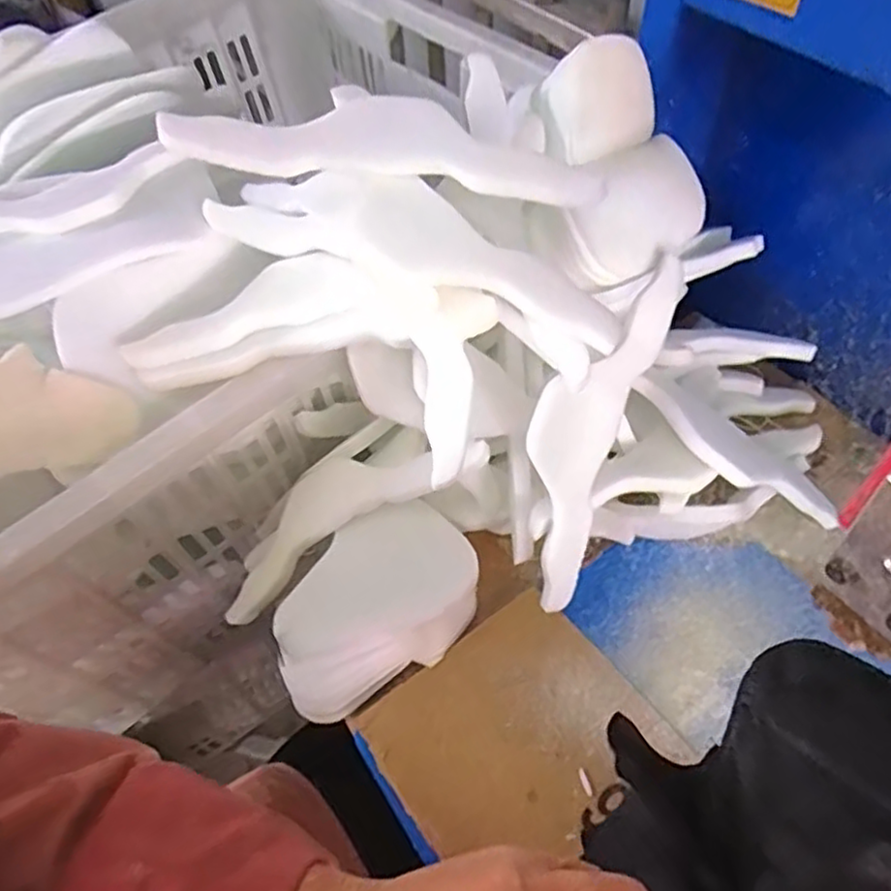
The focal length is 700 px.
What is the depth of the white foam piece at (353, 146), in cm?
41.6
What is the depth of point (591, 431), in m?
0.443
